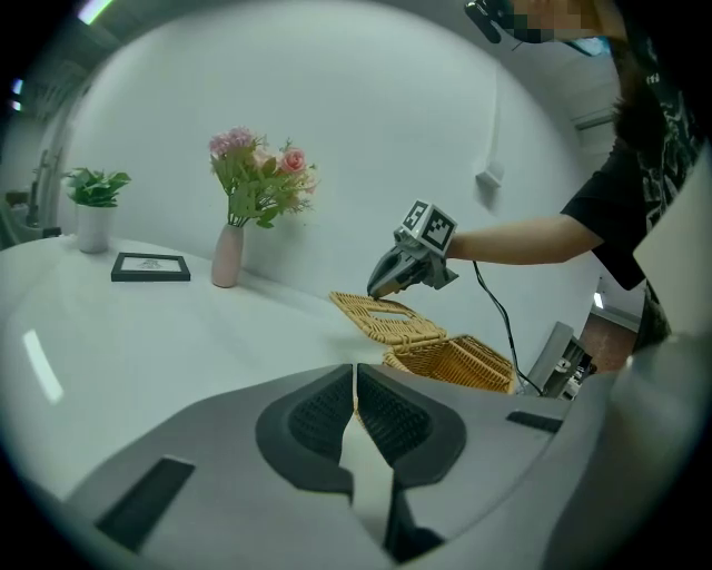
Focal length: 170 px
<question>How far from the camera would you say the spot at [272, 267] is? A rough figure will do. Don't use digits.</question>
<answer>forty-four centimetres</answer>
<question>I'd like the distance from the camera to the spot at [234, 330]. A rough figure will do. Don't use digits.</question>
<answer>twenty-one centimetres</answer>
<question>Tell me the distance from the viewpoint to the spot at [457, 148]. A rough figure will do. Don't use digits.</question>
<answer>forty-one centimetres</answer>
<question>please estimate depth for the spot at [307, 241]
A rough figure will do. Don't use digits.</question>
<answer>forty-four centimetres</answer>
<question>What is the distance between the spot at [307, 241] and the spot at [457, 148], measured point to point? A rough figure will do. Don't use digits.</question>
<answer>fifty-seven centimetres</answer>
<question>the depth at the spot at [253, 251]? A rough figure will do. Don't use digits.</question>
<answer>forty-three centimetres</answer>
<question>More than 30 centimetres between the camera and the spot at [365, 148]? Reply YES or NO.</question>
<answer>YES</answer>
